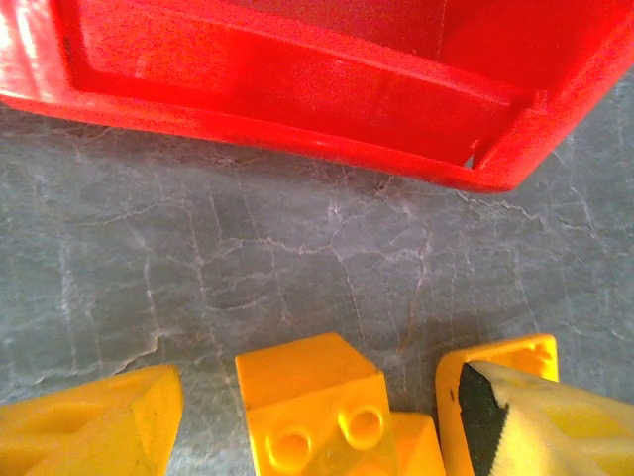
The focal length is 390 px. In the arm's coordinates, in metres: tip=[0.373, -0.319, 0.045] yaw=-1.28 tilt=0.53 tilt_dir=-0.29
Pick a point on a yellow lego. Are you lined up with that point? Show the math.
Yellow lego: pixel (315, 399)
Going straight down, the gripper lands at: (317, 383)
Offset right in the picture: about -0.004 m
Offset up in the picture: about 0.001 m
Picture right, in the arm's axes = (cos(yaw), sin(yaw)) = (cos(-1.28), sin(-1.28)) = (0.287, -0.958)
Picture up, in the arm's axes = (-sin(yaw), cos(yaw)) = (0.958, 0.287)
Move = offset right * picture right + offset up * picture up = -0.004 * (0.287, -0.958) + 0.001 * (0.958, 0.287) = (0.000, 0.004) m
Goal = tip + move = (0.373, -0.319) + (0.000, 0.004) = (0.373, -0.315) m
Length of the move = sqrt(0.000^2 + 0.004^2) = 0.004 m
Lined up (within 0.02 m)? 0.004 < 0.02, so yes
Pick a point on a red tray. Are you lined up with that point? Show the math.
Red tray: pixel (454, 93)
Going straight down, the gripper lands at: (317, 383)
Offset right in the picture: about 0.026 m
Offset up in the picture: about 0.065 m
Picture right, in the arm's axes = (cos(yaw), sin(yaw)) = (cos(-1.28), sin(-1.28)) = (0.287, -0.958)
Picture up, in the arm's axes = (-sin(yaw), cos(yaw)) = (0.958, 0.287)
Move = offset right * picture right + offset up * picture up = 0.026 * (0.287, -0.958) + 0.065 * (0.958, 0.287) = (0.070, -0.006) m
Goal = tip + move = (0.373, -0.319) + (0.070, -0.006) = (0.443, -0.325) m
Length of the move = sqrt(0.070^2 + (-0.006)^2) = 0.070 m
Lined up (within 0.02 m)? 0.070 >= 0.02, so no
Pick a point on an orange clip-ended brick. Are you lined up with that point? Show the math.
Orange clip-ended brick: pixel (531, 354)
Going straight down, the gripper lands at: (317, 383)
Offset right in the picture: about 0.070 m
Offset up in the picture: about -0.002 m
Picture right, in the arm's axes = (cos(yaw), sin(yaw)) = (cos(-1.28), sin(-1.28)) = (0.287, -0.958)
Picture up, in the arm's axes = (-sin(yaw), cos(yaw)) = (0.958, 0.287)
Move = offset right * picture right + offset up * picture up = 0.070 * (0.287, -0.958) + (-0.002) * (0.958, 0.287) = (0.018, -0.068) m
Goal = tip + move = (0.373, -0.319) + (0.018, -0.068) = (0.391, -0.387) m
Length of the move = sqrt(0.018^2 + (-0.068)^2) = 0.070 m
Lined up (within 0.02 m)? 0.070 >= 0.02, so no
